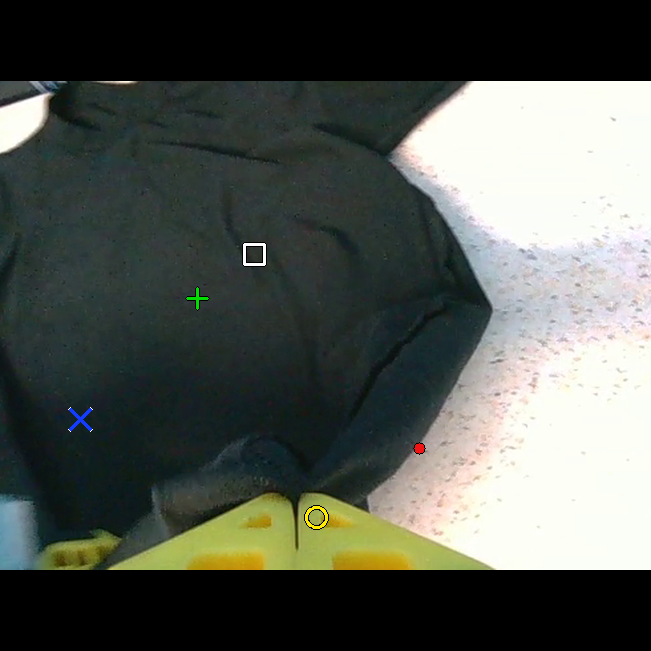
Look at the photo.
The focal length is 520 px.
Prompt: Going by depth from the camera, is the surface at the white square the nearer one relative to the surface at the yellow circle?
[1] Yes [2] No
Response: [2]

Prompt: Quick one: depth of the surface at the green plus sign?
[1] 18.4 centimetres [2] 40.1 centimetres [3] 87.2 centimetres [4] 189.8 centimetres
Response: [2]

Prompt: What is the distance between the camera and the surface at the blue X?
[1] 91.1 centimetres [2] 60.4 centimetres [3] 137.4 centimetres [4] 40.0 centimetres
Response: [4]

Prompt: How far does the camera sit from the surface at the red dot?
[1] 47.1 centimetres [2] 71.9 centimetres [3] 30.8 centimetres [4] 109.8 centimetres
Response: [3]

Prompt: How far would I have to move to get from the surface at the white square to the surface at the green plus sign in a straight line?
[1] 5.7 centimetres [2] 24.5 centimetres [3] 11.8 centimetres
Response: [1]

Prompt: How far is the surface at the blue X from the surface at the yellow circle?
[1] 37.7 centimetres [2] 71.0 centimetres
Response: [1]

